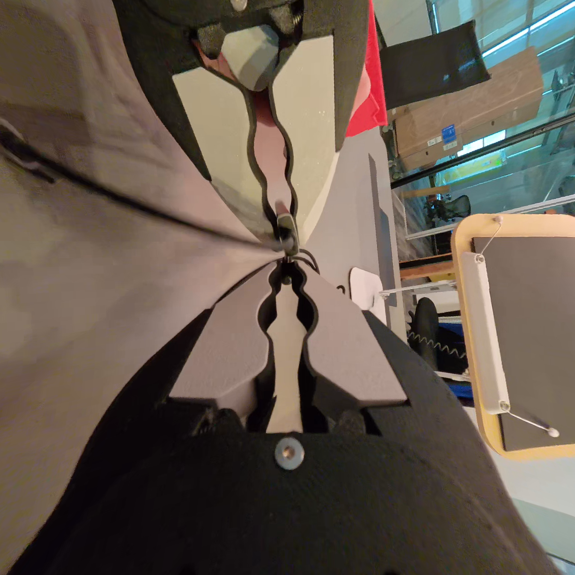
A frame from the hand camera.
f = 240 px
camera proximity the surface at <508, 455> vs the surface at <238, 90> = surface at <238, 90>
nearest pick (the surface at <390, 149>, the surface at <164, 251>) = surface at <164, 251>
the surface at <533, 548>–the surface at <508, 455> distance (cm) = 40.2
